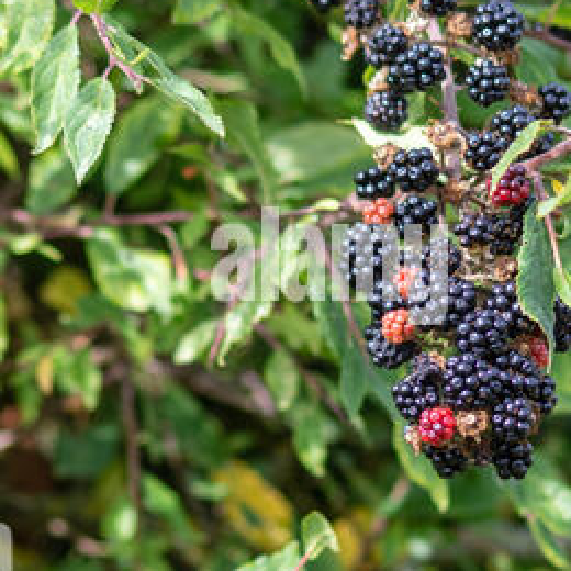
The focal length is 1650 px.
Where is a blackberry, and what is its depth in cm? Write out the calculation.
Position in the image: (418, 389)
Endpoints: (402, 416), (433, 361)
Size in the image = √((433 − 402)² + (416 − 361)²) = 63 px
Real size ≈ 1.7 cm
Depth = focal length × real size / size in the image = 1650 × 1.7 / 63 = 44.5 cm
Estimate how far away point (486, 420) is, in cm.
43.2
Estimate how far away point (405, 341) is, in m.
0.447
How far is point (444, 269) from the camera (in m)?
0.435
